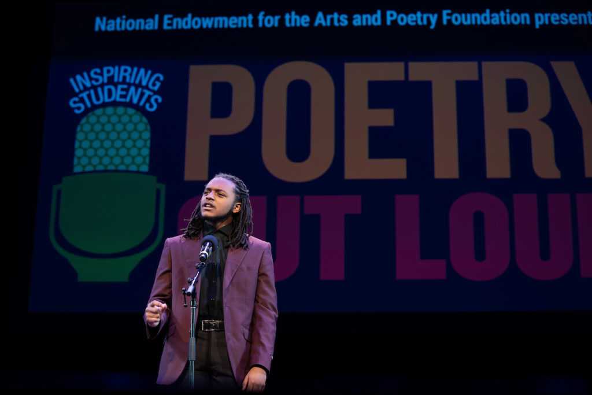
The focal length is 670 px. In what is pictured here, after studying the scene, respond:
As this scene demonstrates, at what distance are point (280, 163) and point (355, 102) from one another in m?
0.63

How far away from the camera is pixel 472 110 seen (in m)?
4.32

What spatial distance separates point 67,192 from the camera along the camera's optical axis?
4293mm

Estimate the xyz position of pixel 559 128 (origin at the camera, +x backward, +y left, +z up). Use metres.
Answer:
(-4.25, -1.66, 0.43)

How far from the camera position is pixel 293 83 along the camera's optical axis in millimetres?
4426

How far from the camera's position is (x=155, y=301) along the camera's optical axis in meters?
2.41

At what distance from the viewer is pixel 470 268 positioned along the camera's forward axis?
4078 millimetres

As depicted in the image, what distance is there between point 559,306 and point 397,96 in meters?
1.63

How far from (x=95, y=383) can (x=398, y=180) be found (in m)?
2.20

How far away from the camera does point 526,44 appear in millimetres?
4359

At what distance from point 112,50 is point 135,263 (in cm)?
144

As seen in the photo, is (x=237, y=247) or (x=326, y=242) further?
(x=326, y=242)

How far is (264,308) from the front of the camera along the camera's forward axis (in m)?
2.62

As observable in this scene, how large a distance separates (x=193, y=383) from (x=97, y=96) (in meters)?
2.63

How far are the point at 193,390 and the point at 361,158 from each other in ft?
10.3

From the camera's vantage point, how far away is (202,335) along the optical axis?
250 centimetres

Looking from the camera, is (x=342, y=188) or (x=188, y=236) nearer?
(x=188, y=236)

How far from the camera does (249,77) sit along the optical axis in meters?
4.43

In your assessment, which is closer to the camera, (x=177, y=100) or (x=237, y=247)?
(x=237, y=247)

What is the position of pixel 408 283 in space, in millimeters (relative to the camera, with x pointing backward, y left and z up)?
(-4094, -684, -524)

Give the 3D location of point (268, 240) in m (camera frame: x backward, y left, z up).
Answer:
(-4.21, 0.17, -0.27)
